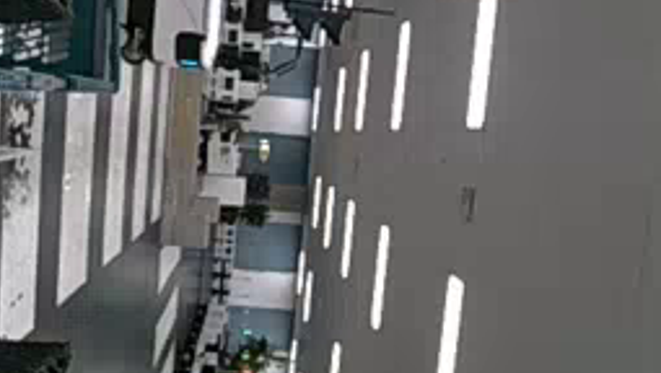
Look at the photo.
[request] the depth at the surface at <130, 216>?
[reply] 477 centimeters
[request] Distance of the surface at <79, 218> from the lens?
[reply] 333 centimeters
[request] Depth of the surface at <644, 211> from the viewer?
[reply] 249 centimeters
[request] Distance from camera to the surface at <237, 257> minus distance to the surface at <602, 371>: what is it?
[reply] 1060 centimeters
